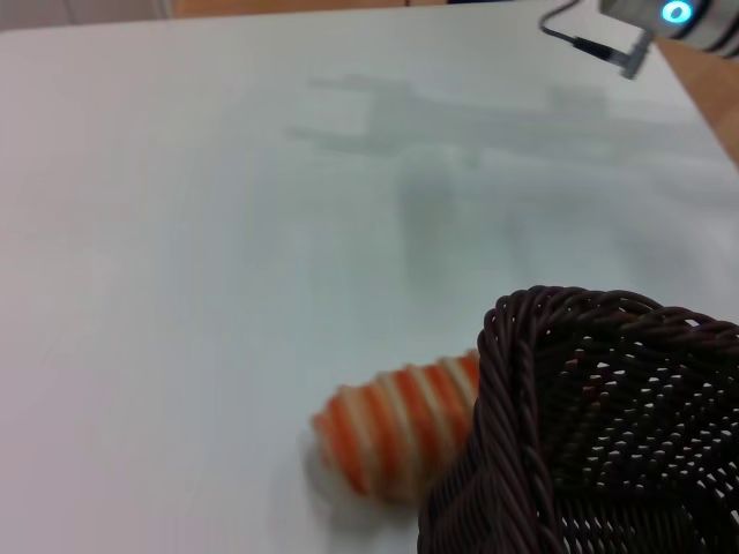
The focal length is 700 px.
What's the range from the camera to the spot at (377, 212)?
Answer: That's 53.7 cm.
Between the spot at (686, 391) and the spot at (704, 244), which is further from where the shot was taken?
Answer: Probably the spot at (704, 244).
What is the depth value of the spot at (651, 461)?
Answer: I'd say 36.9 cm.
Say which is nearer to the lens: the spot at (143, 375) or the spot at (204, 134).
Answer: That's the spot at (143, 375).
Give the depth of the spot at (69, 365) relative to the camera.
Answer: I'd estimate 45.4 cm.
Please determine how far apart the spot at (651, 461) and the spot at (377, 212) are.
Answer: They're about 26.2 cm apart.
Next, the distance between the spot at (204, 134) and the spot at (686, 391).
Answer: About 42.8 cm.
